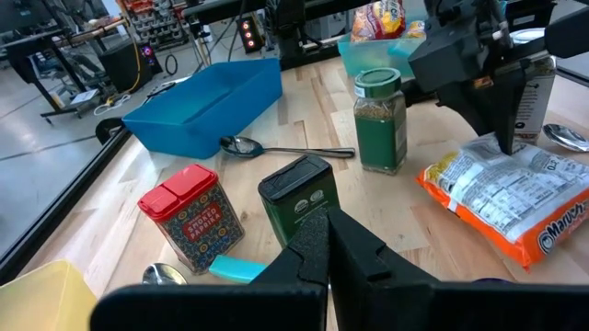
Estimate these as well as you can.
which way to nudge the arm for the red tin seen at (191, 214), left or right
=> left
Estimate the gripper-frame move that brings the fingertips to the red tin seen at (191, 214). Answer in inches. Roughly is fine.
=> 4 left, 3 down, 5 forward
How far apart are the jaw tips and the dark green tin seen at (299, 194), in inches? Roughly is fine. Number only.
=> 5
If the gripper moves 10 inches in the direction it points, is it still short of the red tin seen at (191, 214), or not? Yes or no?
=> no
